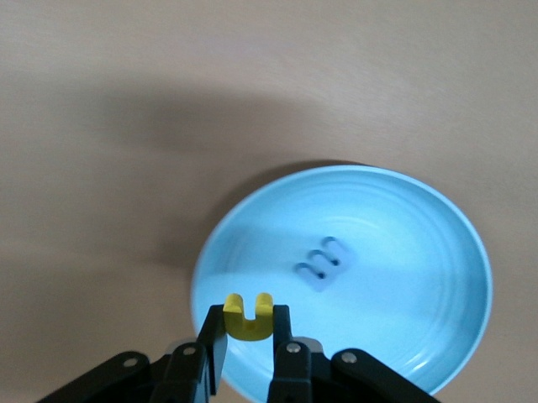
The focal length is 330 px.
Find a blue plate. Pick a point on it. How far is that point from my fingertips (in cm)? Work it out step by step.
Where the fingertips would meet: at (249, 321), depth ~ 16.4 cm
Blue plate: at (376, 264), depth ~ 22.6 cm
Forward = object depth - fingertip depth = 22.6 - 16.4 = 6.2 cm
Right of the fingertips ~ 8.4 cm
Down from the fingertips ~ -1.7 cm
Distance = sqrt(forward**2 + right**2 + down**2) = sqrt(6.2**2 + 8.4**2 + (-1.7)**2) = 10.6 cm
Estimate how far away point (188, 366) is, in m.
0.106
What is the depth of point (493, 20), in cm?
18.7
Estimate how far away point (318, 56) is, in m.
0.195
